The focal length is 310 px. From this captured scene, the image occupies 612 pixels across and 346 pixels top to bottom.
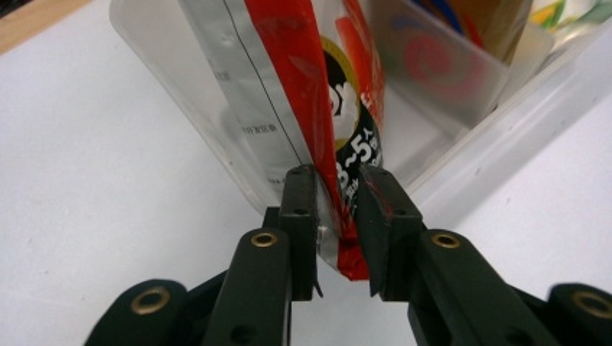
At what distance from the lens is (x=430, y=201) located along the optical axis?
6.98 inches

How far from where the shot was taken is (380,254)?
0.262 ft

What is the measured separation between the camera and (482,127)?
0.178m

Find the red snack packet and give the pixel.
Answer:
(318, 108)

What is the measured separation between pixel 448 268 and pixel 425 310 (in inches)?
0.55

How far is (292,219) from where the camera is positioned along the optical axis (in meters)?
0.075

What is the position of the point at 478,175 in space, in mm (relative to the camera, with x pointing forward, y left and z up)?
(180, -99, -1)

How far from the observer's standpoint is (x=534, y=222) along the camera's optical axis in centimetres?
16.6

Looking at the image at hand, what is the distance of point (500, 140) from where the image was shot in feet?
0.610

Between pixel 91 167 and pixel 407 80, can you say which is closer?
pixel 407 80

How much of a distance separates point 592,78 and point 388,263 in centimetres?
21.3

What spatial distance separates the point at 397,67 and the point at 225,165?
0.121 m

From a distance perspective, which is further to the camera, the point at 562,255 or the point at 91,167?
the point at 91,167

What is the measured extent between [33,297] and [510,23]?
28.3cm

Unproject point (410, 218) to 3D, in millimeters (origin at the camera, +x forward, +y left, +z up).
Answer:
(74, -25, -11)

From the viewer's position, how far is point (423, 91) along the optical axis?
0.184 m

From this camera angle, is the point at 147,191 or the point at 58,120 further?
the point at 58,120

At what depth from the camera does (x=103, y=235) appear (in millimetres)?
192
